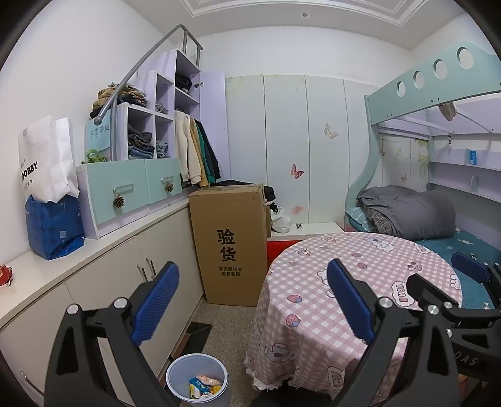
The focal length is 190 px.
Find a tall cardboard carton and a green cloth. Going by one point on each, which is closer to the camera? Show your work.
Tall cardboard carton: at (228, 216), depth ~ 111.9 cm
Green cloth: at (211, 178), depth ~ 134.8 cm
Comparison: 111.9 < 134.8
Closer to the camera: tall cardboard carton
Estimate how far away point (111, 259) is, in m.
0.521
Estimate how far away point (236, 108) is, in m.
1.610
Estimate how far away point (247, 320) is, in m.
1.118
